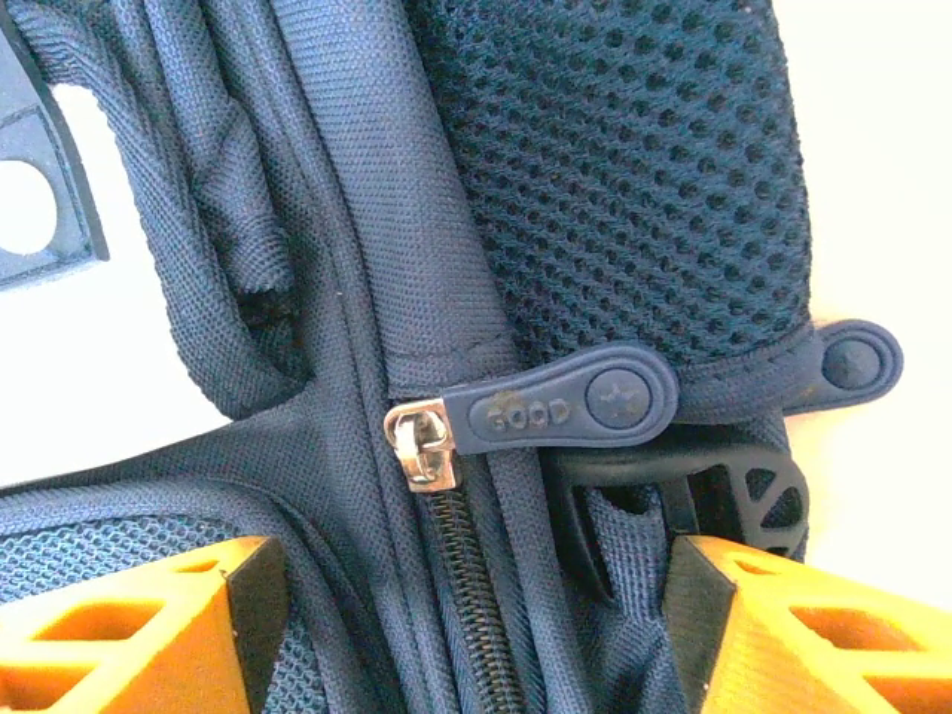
Measure how far the zip puller seen at (558, 403) sits above or below the gripper's centerline in the wrist view. Answer: up 1.2 inches
Check: the zip puller seen at (558, 403) lies to the left of the end effector? Return a boolean. Answer: false
How far is the zip puller seen at (558, 403) from me, looking through this camera? Answer: 3.1 inches
